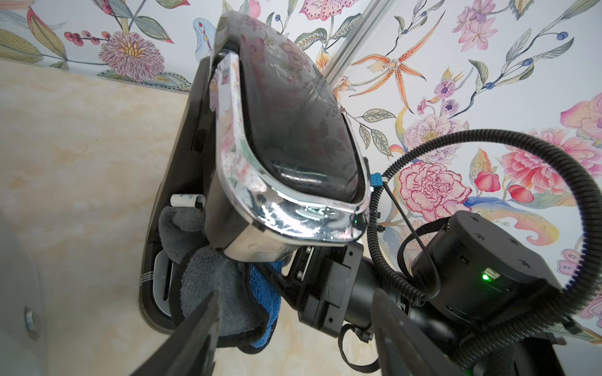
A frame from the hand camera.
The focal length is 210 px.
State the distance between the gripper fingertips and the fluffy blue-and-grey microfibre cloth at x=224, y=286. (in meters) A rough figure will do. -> 0.10 m
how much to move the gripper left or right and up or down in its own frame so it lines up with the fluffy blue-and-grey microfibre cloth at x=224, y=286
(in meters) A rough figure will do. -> left 0.06 m, down 0.06 m
